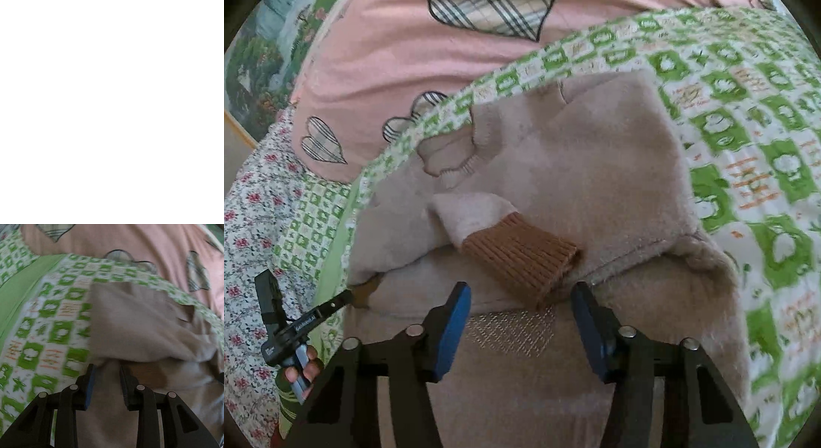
From the viewpoint of this photo, the sheet @ (49,327) is 15.7 cm away.
Of the sweater @ (144,327) and point (88,279), the shallower in depth is the sweater @ (144,327).
Point (84,317) lies at a distance from the sweater @ (144,327) of about 10.2 cm.
Relative to the camera, point (142,301) sits at a depth of 21.1 cm.
In camera coordinates, point (136,394) has a depth of 7.2 cm.
In the real scene, the sheet @ (49,327) and point (60,342) are separated by 3.7 cm, point to point.
